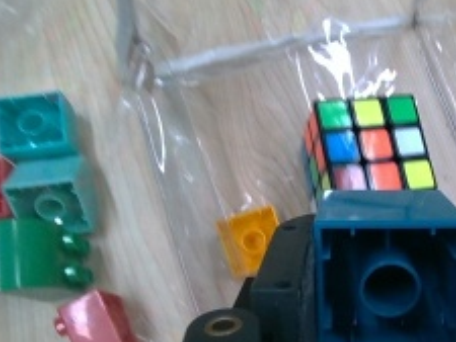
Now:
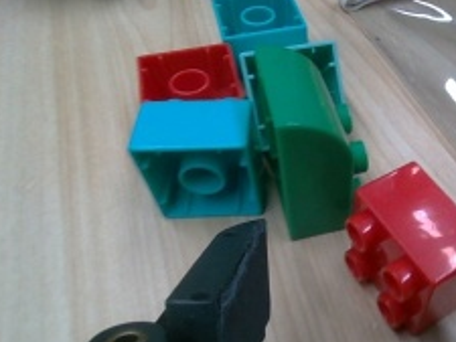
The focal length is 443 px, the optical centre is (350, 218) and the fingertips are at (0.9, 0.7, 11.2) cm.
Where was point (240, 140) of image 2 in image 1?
out of view
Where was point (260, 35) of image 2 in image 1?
[28, 150]
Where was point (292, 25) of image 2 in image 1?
[55, 140]
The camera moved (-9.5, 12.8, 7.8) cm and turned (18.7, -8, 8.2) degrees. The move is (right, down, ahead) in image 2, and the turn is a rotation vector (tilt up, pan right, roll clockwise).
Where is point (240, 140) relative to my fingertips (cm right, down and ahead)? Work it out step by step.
Same point in image 1: out of view, so can't triangulate
Estimated depth ≈ 11.7 cm
Right of the camera = (x - centre x) × depth / focal length = (240 - 350) × 11.7 / 443 = -2.9 cm
Down from the camera = (y - centre y) × depth / focal length = (140 - 218) × 11.7 / 443 = -2.1 cm
Offset = (right, down, depth) - fingertips = (-2.9, -2.1, 11.7) - (0.9, 0.7, 11.2) = (-3.8, -2.8, 0.5) cm
Between the fingers? no
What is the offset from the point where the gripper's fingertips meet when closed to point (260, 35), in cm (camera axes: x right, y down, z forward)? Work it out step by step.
Same point in image 1: (28, 150)
Lens distortion: small
Corrected for the turn = (28, 150) rotated by (-18.7, 8, -8.2) degrees = (114, 335)
Shift in y = 335 - 35 = 300 px
Pixels from centre = 335 - 218 = 117 px
Depth = (focal length × move down - pixels from centre × move ahead) / shift = (443 × 12.8 - 117 × 7.8) / 300 = (5670.4 - 912.6) / 300 = 4757.8 / 300 = 15.9 cm
Right of the camera = (x - centre x) × depth / focal length = (260 - 350) × 15.9 / 443 = -3.2 cm
Down from the camera = (y - centre y) × depth / focal length = (35 - 218) × 15.9 / 443 = -6.6 cm
Offset = (right, down, depth) - fingertips = (-3.2, -6.6, 15.9) - (0.9, 0.7, 11.2) = (-4.1, -7.3, 4.7) cm
Between the fingers? no
